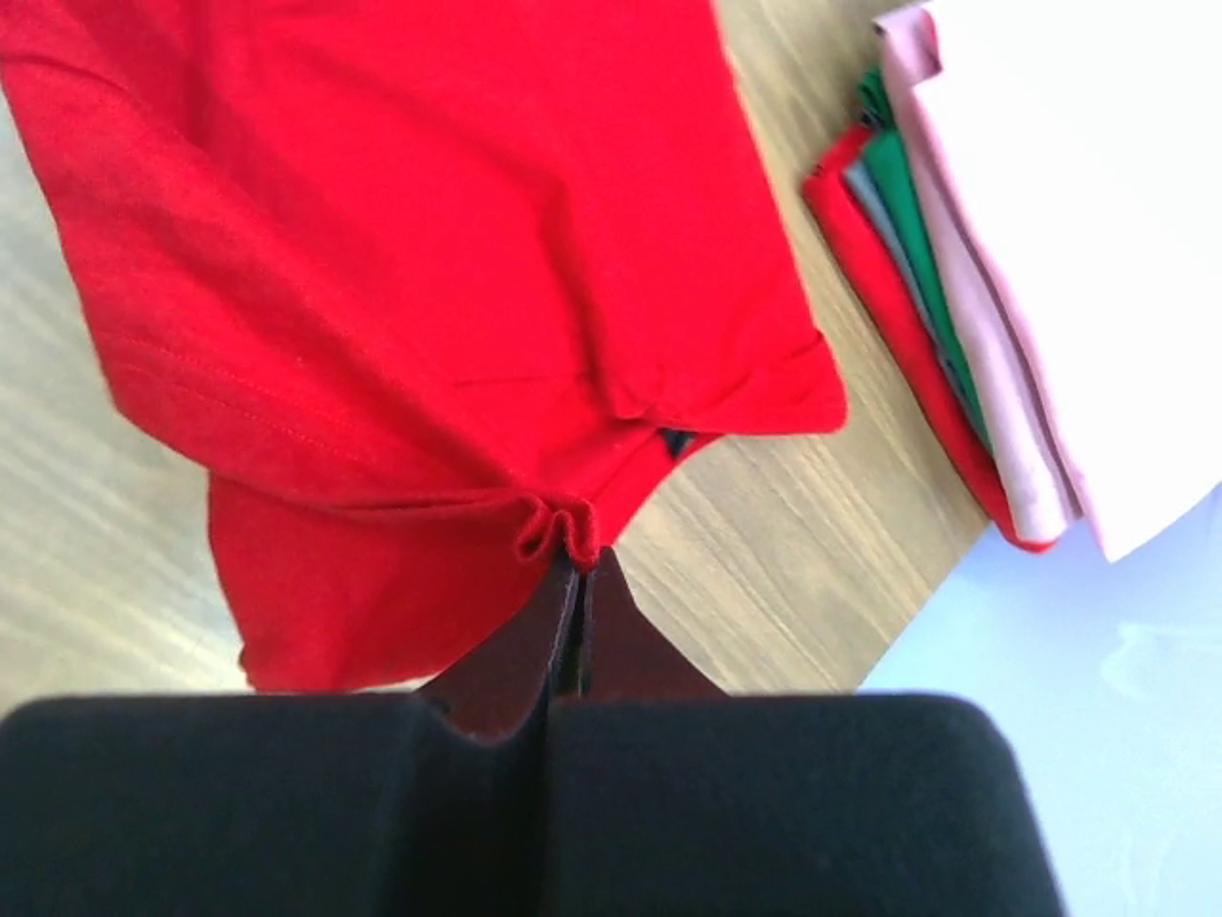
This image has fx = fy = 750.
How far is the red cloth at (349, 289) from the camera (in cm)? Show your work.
True size ~ 24.8 cm
Edge pixels: (108, 376), (752, 147)
Apparent size = sqrt((752 - 108)**2 + (376 - 147)**2) = 684 px
Distance from the camera = focal length * true size / apparent size = 750 * 24.8 / 684 = 27.2 cm
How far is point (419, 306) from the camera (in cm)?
27.5
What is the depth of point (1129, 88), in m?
0.287
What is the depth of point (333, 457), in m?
0.221
